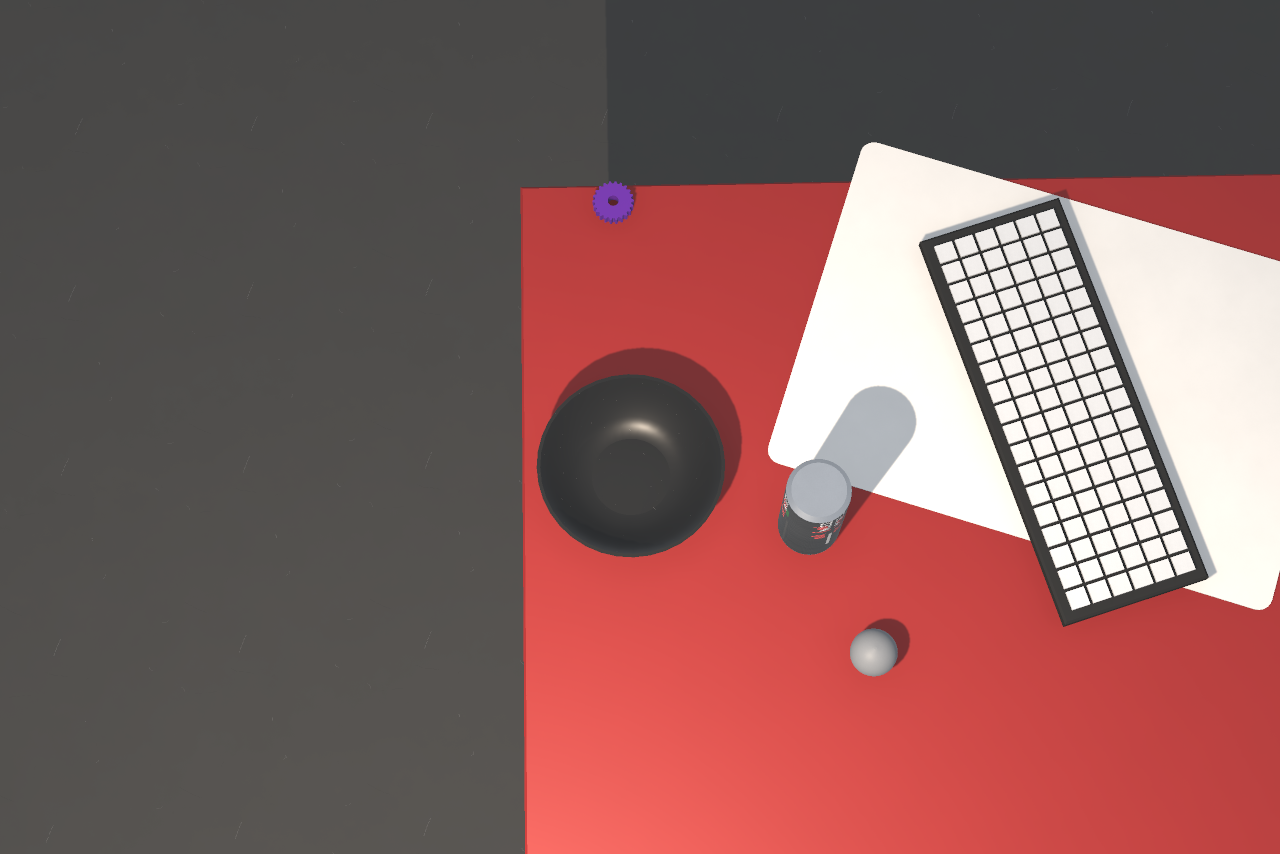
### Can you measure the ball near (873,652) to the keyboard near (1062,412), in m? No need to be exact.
0.3m.

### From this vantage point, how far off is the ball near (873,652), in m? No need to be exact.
2.1m.

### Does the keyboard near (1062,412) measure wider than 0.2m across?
Nope.

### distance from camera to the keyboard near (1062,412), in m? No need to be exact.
2.1m.

